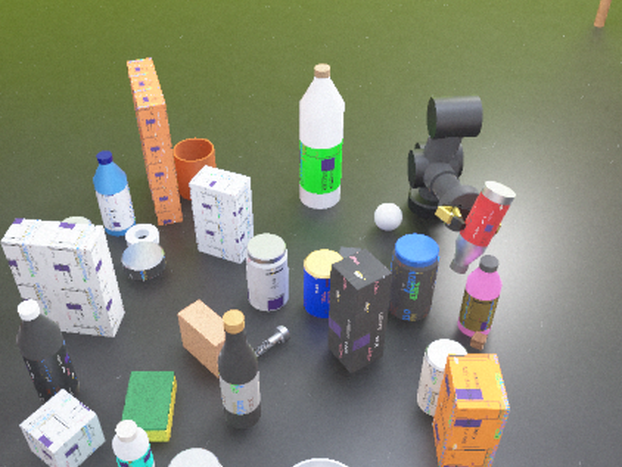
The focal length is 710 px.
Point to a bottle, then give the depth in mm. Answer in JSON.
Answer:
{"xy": [239, 374], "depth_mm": 1035}

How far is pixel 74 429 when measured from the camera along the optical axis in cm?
103.4

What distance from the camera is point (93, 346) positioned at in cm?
124.8

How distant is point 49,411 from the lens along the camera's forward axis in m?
1.056

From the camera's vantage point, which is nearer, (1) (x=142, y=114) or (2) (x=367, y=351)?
(2) (x=367, y=351)

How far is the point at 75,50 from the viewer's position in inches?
83.24

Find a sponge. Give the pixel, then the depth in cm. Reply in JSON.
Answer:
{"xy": [151, 402], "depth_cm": 111.5}

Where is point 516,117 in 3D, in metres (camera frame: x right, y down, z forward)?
(0.507, -0.288, 1.824)

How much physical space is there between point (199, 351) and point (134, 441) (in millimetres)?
233

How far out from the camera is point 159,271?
1383 millimetres

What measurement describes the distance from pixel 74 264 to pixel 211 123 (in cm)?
74.9

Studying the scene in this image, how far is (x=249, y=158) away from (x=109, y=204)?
0.395 m

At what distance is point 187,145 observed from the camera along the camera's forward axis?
1.569 m

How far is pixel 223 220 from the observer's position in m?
1.356

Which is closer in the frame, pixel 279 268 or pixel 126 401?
pixel 126 401

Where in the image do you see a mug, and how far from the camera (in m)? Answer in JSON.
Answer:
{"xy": [190, 168], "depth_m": 1.511}

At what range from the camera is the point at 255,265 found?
1.243m

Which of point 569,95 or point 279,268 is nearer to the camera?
point 279,268

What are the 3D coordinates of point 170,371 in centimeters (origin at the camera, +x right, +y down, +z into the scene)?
(-23.4, 23.0, 116.3)

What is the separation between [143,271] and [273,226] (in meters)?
0.298
